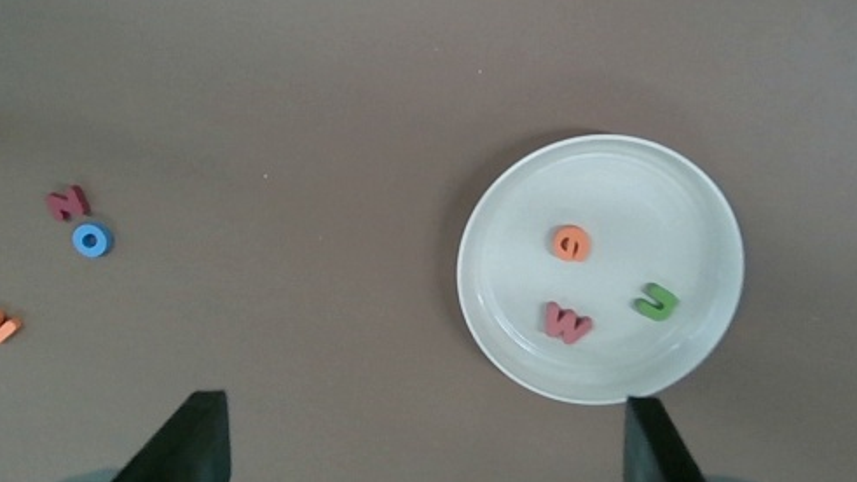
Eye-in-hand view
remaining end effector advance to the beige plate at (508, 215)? ~12.4 inches
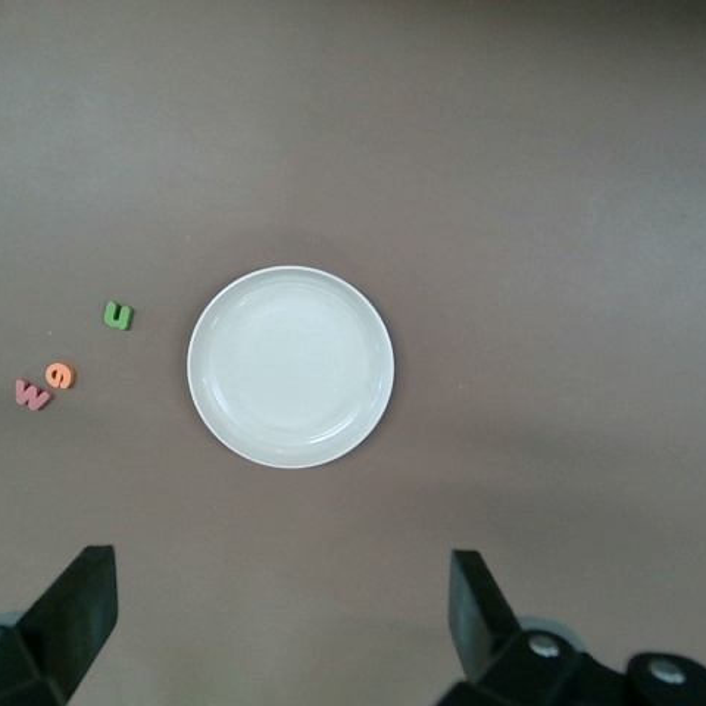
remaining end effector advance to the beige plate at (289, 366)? ~16.1 inches
